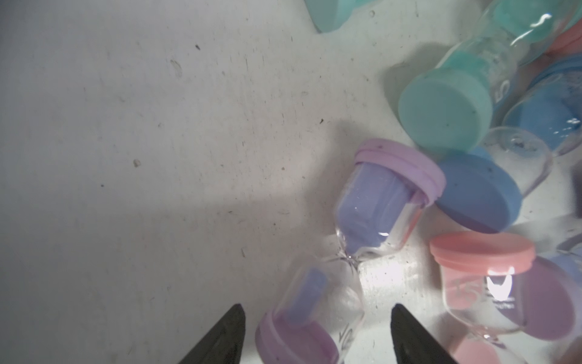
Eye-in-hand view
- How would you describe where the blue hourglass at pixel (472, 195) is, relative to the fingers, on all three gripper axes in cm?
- It's 9.3 centimeters to the right, 3.5 centimeters up and 3.6 centimeters forward.
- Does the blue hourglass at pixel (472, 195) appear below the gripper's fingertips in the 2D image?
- No.
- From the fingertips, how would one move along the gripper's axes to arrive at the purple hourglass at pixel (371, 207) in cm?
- The purple hourglass at pixel (371, 207) is 3.2 centimeters to the right, 3.9 centimeters up and 1.8 centimeters forward.
